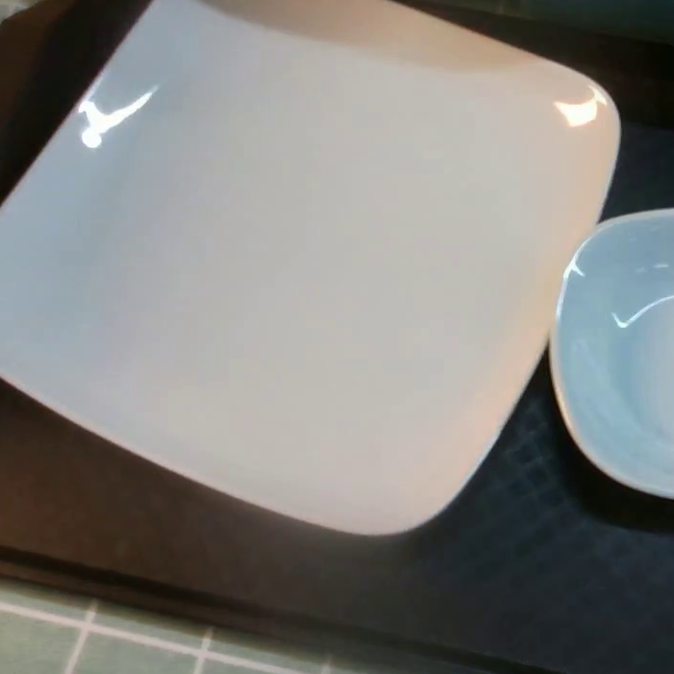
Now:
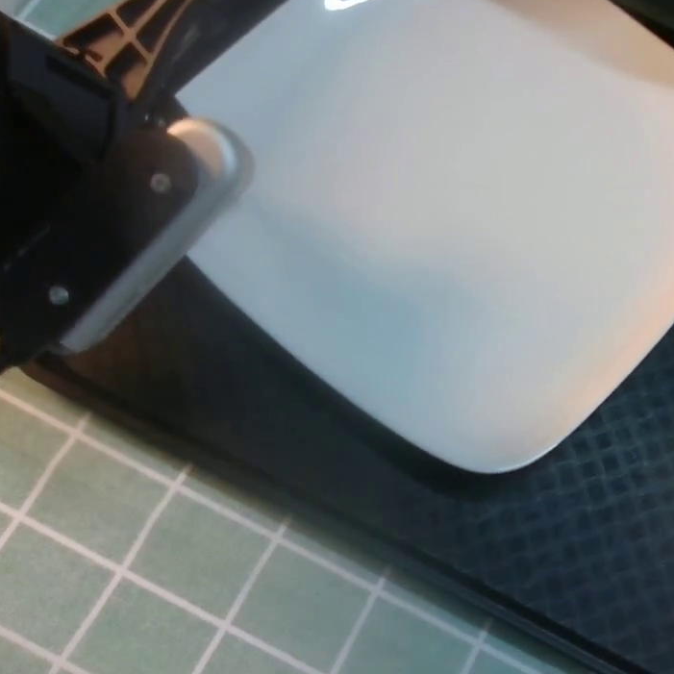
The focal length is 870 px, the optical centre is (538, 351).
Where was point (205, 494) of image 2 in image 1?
[119, 627]
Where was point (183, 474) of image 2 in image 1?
[91, 612]
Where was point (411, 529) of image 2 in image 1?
[341, 605]
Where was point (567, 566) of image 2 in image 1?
[517, 598]
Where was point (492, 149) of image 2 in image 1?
[336, 188]
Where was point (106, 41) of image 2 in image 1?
moved
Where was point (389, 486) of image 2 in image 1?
[308, 566]
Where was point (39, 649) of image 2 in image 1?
out of view
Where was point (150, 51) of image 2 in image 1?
moved
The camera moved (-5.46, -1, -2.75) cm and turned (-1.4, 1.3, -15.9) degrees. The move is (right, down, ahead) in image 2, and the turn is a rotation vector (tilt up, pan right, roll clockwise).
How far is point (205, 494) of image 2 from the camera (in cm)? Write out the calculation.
In image 1: (119, 627)
Lens distortion: small
Corrected for the turn = (119, 627) rotated by (1.4, -1.3, 15.9) degrees = (40, 479)
Parallax in x = 40 - 205 = -165 px
Pixels from centre = 40 - 538 = -498 px
Depth = (focal length * move right - pixels from centre * move ahead) / parallax = (870 * (-5.46) - (-498) * (-2.75)) / (-165) = (-4750.2 - 1369.5) / (-165) = -6119.7 / (-165) = 37.1 cm
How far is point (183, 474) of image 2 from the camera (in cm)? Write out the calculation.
In image 1: (91, 612)
Lens distortion: small
Corrected for the turn = (91, 612) rotated by (1.4, -1.3, 15.9) degrees = (16, 457)
Parallax in x = 16 - 183 = -167 px
Pixels from centre = 16 - 538 = -522 px
Depth = (focal length * move right - pixels from centre * move ahead) / parallax = (870 * (-5.46) - (-522) * (-2.75)) / (-167) = (-4750.2 - 1435.5) / (-167) = -6185.7 / (-167) = 37.0 cm
